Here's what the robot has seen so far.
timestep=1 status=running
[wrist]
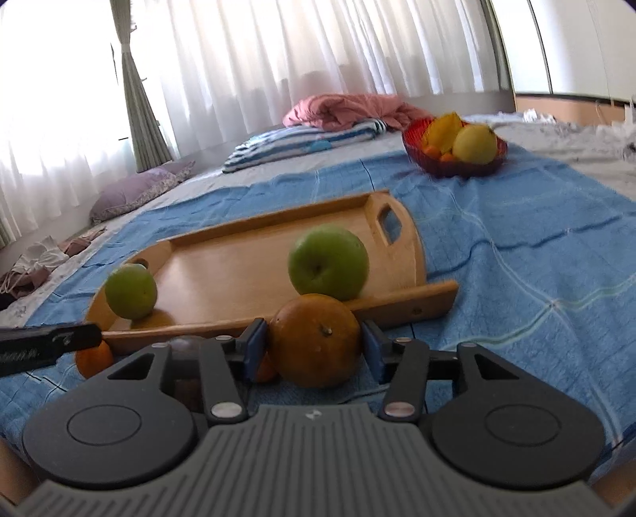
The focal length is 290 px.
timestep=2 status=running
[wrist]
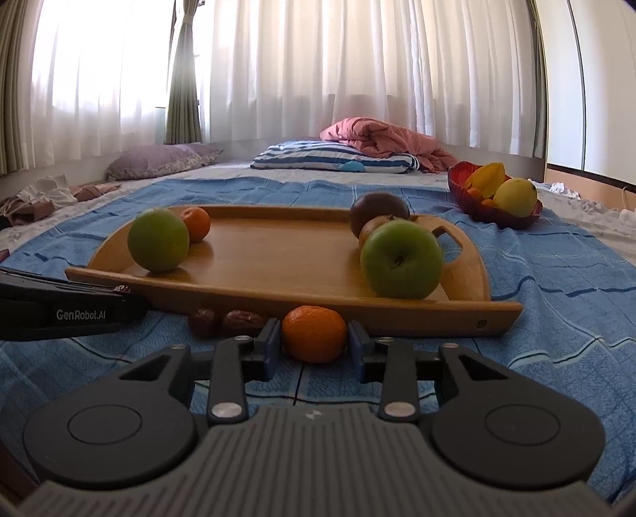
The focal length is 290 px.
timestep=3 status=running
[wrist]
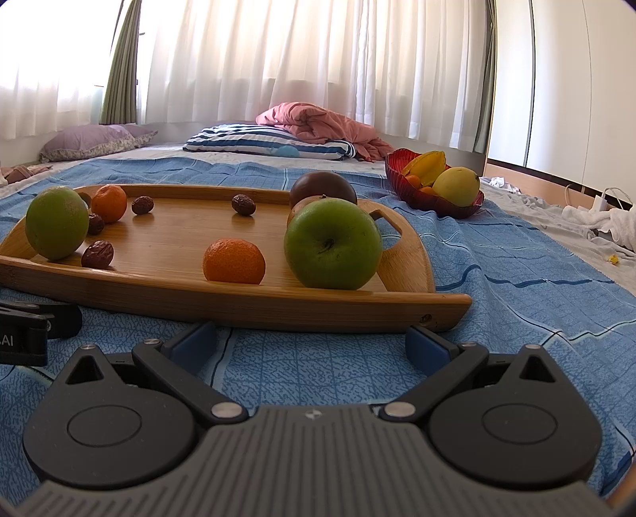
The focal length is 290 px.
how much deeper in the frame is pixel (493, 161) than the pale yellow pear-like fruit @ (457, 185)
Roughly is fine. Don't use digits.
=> thirty-nine inches
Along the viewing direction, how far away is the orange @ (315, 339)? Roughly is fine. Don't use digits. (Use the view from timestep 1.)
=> five inches
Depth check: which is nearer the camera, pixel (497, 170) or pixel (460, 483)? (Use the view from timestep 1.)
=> pixel (460, 483)
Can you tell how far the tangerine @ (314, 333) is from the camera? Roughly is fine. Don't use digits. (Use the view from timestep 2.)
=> five inches
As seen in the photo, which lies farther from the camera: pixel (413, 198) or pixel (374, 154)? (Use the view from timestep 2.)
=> pixel (374, 154)
